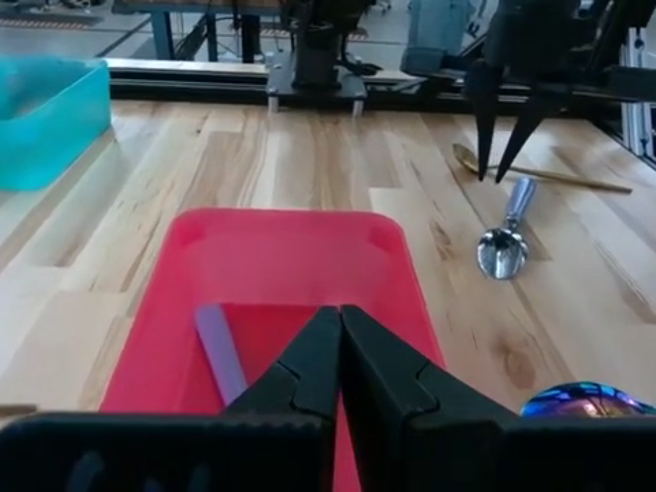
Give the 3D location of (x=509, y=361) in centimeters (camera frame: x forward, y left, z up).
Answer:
(26.6, -10.6, -6.8)

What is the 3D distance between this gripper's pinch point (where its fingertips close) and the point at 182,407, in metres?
0.15

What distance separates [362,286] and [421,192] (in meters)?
0.17

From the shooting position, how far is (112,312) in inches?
10.68

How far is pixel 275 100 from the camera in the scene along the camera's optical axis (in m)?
0.55

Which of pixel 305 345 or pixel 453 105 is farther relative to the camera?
pixel 453 105

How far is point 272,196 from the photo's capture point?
397mm

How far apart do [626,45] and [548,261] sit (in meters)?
0.38

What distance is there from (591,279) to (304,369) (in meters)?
0.33

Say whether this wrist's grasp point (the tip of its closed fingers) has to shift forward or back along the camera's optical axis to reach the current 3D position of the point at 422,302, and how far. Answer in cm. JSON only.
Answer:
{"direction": "forward", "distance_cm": 9.3}

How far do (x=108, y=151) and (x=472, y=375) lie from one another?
0.40 metres

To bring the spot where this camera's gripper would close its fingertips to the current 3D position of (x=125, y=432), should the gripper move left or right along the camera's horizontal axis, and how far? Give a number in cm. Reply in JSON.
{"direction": "left", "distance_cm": 1.9}

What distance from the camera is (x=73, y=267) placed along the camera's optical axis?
30.1cm

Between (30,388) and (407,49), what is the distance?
360mm

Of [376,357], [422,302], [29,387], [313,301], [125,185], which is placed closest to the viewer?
[376,357]

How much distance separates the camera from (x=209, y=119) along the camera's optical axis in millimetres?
525

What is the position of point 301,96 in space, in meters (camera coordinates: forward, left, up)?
(0.553, 0.034, 0.187)

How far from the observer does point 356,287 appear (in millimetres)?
281

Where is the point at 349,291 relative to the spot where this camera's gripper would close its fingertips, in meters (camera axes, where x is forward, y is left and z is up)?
(0.173, -0.009, -0.009)

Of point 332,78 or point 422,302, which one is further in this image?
point 332,78

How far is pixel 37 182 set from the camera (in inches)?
14.68

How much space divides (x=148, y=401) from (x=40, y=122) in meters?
0.29

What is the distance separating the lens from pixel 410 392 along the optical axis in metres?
0.07

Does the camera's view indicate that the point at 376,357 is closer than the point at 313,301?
Yes

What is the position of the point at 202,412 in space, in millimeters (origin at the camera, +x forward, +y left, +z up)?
(221, 64, -84)

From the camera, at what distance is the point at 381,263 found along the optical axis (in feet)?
0.86

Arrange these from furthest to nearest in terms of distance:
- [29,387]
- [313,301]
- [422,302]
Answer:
1. [313,301]
2. [29,387]
3. [422,302]
